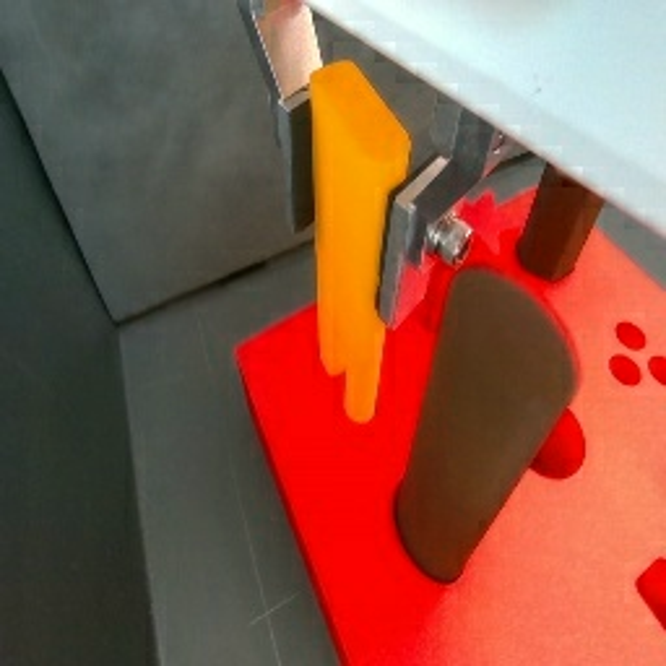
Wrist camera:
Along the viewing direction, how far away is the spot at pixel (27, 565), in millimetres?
153 millimetres.
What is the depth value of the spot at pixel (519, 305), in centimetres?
9.8 centimetres.
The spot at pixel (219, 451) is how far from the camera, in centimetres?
24.9 centimetres.
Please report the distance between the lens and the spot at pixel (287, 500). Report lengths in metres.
0.189 metres.
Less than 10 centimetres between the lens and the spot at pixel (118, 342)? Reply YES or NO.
NO.
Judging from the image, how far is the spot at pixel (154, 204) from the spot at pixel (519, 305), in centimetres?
26.5 centimetres.
